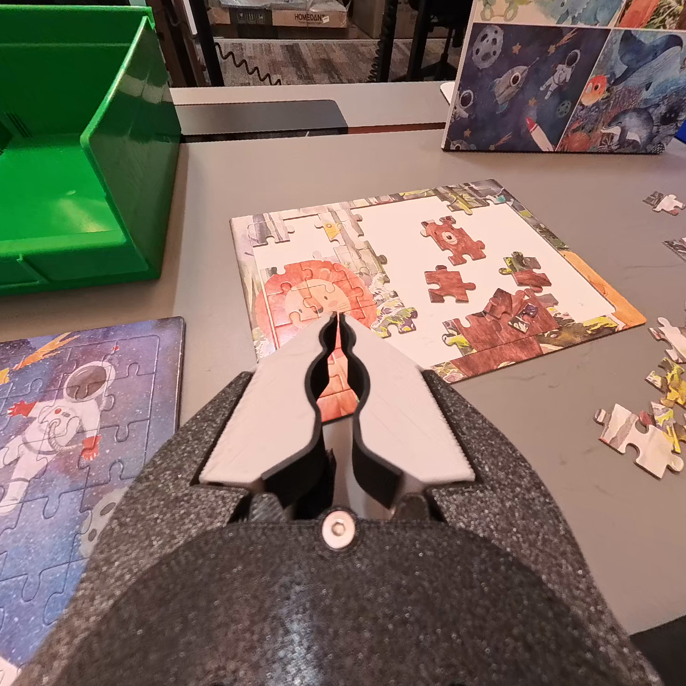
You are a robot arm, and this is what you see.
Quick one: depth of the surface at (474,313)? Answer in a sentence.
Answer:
It's 22.8 centimeters away.
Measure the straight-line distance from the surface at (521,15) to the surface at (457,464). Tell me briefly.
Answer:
Estimated: 44.6 centimeters.
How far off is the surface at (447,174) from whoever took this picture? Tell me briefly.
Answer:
Somewhere near 33.9 centimeters.
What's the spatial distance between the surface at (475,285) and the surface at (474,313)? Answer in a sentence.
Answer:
It comes to 3.1 centimeters.
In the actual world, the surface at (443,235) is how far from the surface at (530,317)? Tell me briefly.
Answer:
Best guess: 10.9 centimeters.
